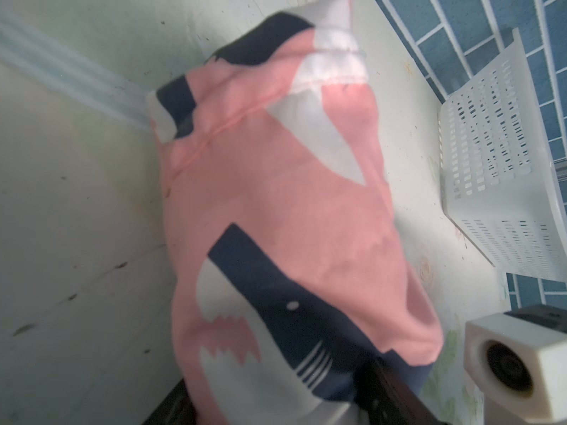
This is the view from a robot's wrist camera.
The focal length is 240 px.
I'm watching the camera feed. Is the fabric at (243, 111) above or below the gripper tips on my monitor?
Above
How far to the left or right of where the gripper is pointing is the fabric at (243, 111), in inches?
Left 0.5 inches
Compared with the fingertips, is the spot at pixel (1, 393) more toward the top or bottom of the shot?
Bottom
